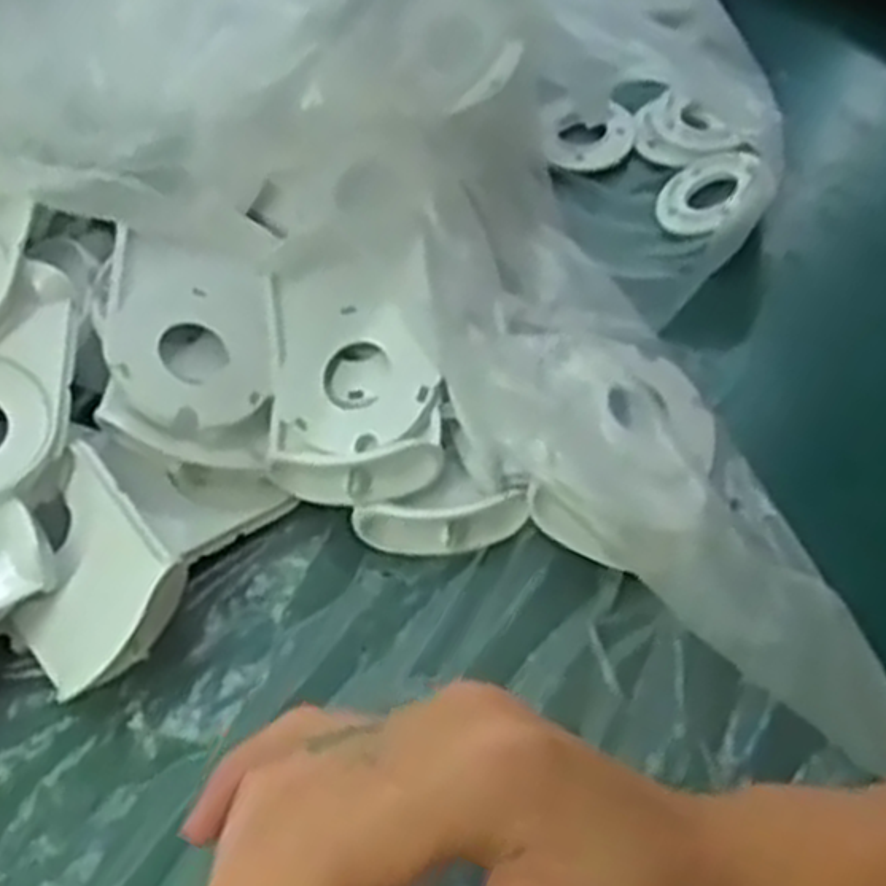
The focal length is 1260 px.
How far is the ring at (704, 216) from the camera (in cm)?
49.2
